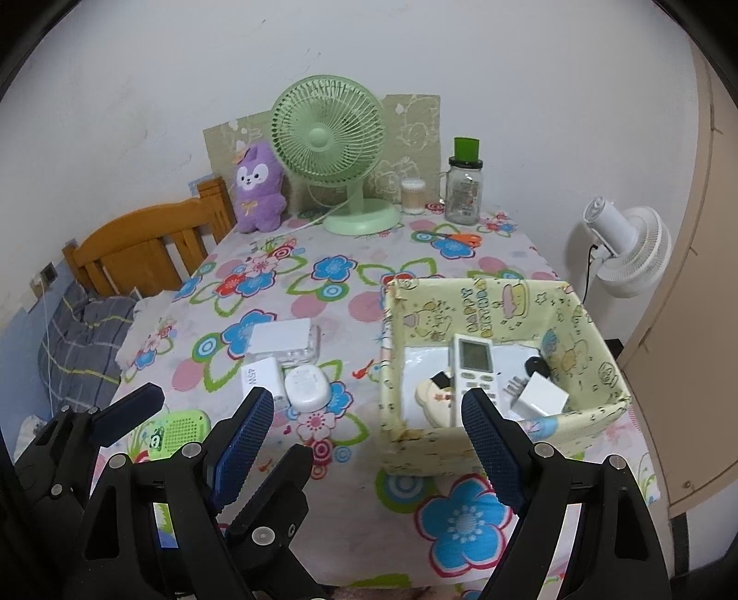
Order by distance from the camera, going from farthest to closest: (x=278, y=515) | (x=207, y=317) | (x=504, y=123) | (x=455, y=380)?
(x=504, y=123) > (x=207, y=317) > (x=455, y=380) > (x=278, y=515)

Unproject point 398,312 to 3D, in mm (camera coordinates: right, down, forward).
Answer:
(30, -4, 271)

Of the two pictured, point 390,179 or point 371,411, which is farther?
point 390,179

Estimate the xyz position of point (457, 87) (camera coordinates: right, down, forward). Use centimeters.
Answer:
(21.1, -53.3, 47.5)

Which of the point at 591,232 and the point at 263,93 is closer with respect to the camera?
the point at 263,93

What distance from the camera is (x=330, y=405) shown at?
0.287m

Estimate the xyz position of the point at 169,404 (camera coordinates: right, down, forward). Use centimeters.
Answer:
(-25.4, 11.3, 29.0)

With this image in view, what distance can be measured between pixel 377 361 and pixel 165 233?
0.807m

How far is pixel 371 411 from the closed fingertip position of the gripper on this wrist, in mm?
159

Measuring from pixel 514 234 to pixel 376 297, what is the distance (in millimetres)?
359

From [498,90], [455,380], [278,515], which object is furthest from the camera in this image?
[498,90]

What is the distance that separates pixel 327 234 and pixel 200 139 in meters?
0.469

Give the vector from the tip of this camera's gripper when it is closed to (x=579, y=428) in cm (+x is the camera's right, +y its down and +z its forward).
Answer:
(14.5, 4.1, 1.6)

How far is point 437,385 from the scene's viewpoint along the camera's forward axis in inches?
10.52

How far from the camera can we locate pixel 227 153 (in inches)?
23.33

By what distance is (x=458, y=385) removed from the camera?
24.4 centimetres

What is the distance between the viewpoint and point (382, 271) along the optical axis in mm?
459

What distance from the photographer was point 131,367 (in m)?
0.335

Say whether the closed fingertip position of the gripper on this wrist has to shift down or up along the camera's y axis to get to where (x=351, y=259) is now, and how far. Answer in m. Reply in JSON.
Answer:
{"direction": "up", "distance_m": 0.137}

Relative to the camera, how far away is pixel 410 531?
0.183 m

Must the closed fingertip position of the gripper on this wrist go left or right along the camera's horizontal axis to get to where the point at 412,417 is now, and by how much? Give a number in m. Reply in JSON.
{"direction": "right", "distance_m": 0.042}

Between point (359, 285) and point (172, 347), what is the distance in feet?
1.027

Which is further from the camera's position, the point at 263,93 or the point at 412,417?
the point at 263,93

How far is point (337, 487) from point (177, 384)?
255 millimetres

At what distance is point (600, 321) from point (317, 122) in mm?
1334

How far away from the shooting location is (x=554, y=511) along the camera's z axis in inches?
1.73

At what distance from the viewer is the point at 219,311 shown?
1.380 feet
